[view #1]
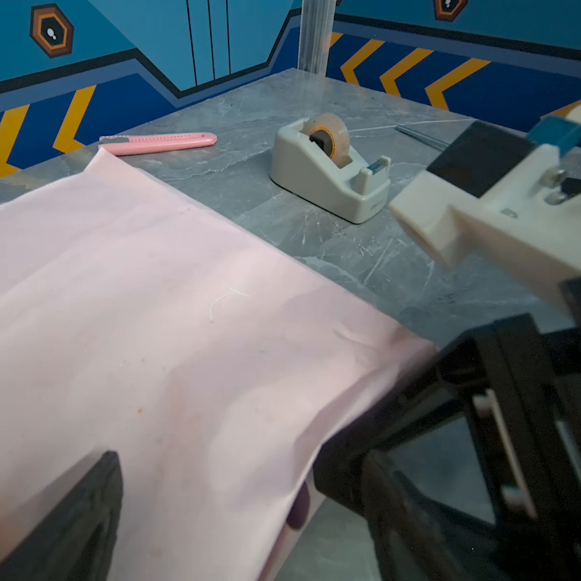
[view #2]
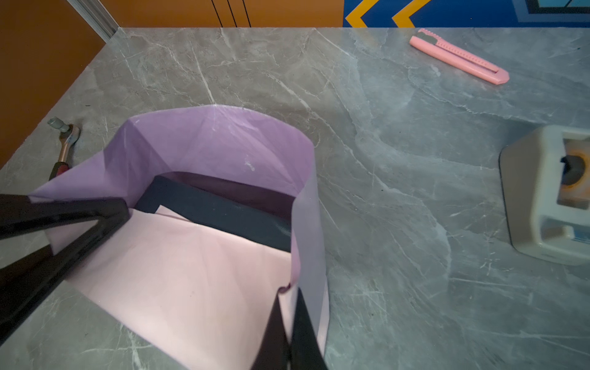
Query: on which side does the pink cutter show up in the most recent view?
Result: right
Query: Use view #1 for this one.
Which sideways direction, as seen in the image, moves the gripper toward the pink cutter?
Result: left
